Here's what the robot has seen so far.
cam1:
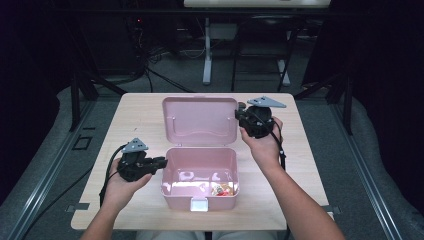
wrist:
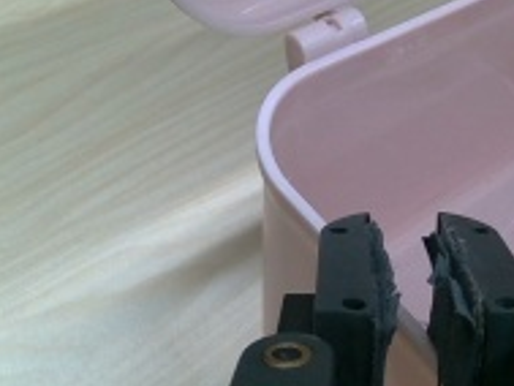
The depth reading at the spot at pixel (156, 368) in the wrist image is 0.227 meters.
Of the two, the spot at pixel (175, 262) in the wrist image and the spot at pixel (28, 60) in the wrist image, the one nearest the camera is the spot at pixel (175, 262) in the wrist image.
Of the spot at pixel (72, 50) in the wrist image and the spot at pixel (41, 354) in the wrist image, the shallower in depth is the spot at pixel (41, 354) in the wrist image.
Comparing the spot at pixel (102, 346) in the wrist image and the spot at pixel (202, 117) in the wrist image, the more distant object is the spot at pixel (202, 117) in the wrist image.
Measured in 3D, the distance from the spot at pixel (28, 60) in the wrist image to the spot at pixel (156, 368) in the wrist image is 0.177 meters.
